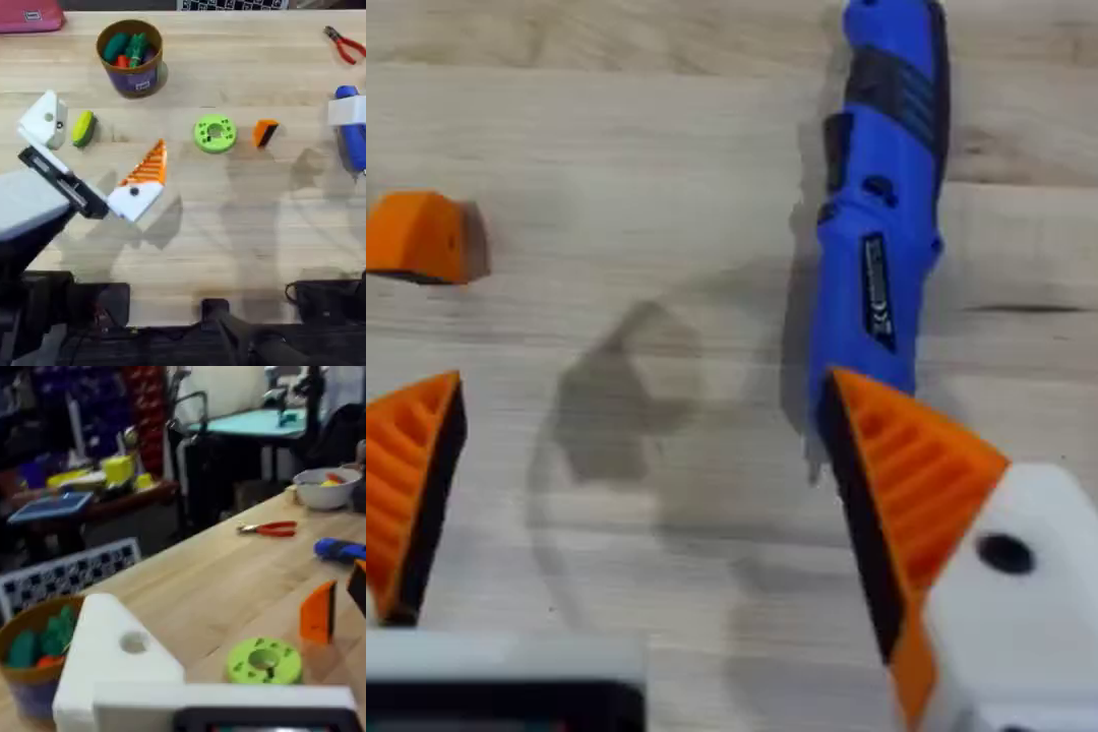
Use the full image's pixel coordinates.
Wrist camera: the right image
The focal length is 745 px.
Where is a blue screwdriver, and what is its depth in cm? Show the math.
Pixel: (881, 226)
Edges: (819, 214), (939, 223)
Span in the image = sqrt((939 - 819)^2 + (223 - 214)^2) = 120 px
Physical span ≈ 5.1 cm
Depth = focal length * physical span / span in the image = 745 * 5.1 / 120 = 31.7 cm
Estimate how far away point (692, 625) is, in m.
0.371
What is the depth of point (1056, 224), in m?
0.355
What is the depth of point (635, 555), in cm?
37.1
